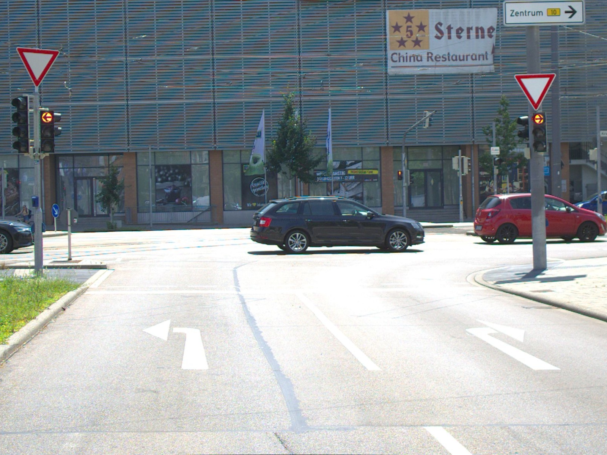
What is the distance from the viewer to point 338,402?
10229mm

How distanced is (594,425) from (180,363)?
4673 millimetres

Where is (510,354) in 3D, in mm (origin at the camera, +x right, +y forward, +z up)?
(2103, 13251, -1283)

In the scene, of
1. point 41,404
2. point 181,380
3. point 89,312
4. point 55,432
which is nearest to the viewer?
point 55,432

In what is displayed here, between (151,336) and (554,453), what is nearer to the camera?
(554,453)

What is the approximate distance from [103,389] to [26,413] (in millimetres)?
1262

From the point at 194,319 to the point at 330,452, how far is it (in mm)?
8847

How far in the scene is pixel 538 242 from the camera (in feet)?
129

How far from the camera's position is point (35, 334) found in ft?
46.8

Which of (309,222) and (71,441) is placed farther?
(309,222)

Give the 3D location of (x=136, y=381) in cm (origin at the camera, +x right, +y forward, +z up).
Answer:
(-142, 1107, -130)

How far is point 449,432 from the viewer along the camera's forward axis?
28.8ft

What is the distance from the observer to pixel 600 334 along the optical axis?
15.3 m

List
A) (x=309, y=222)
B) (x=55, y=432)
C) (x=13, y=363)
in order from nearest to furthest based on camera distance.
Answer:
1. (x=55, y=432)
2. (x=13, y=363)
3. (x=309, y=222)

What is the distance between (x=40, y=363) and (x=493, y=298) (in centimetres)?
988

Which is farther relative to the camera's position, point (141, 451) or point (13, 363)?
point (13, 363)

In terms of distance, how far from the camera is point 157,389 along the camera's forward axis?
1063cm

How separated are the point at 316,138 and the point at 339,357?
6028cm

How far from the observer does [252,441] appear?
853 cm

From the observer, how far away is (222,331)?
611 inches

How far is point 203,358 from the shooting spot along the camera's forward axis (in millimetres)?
12746

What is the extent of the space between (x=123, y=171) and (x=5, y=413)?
204 feet

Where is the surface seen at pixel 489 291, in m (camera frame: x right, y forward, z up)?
(3.20, 22.40, -1.08)
